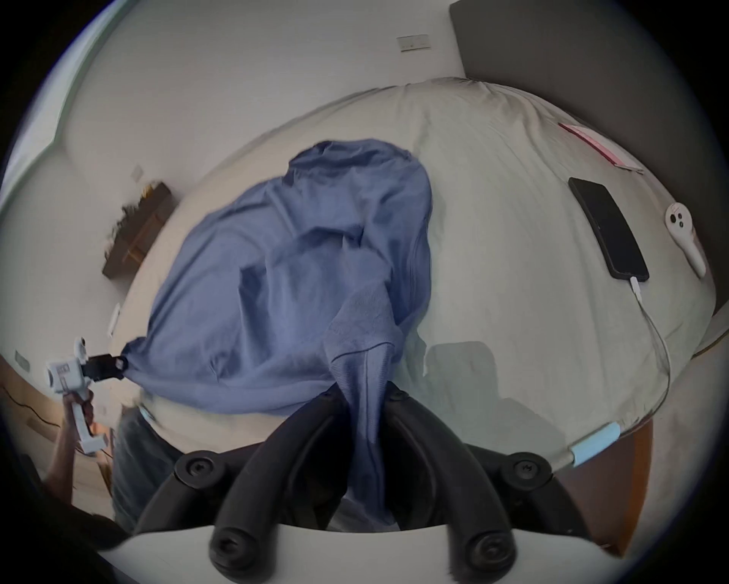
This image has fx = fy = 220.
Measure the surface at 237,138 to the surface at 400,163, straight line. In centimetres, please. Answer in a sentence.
The surface at 237,138 and the surface at 400,163 sit about 139.1 cm from each other.

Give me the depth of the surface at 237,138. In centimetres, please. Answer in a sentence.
From where the picture was taken, the surface at 237,138 is about 100.4 cm away.

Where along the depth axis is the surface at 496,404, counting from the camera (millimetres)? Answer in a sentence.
The distance from the camera to the surface at 496,404 is 126 mm.

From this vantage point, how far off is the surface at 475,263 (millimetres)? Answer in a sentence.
Along the camera's viewing axis, the surface at 475,263 is 185 mm out.

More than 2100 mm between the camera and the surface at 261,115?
no

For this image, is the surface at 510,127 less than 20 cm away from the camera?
no

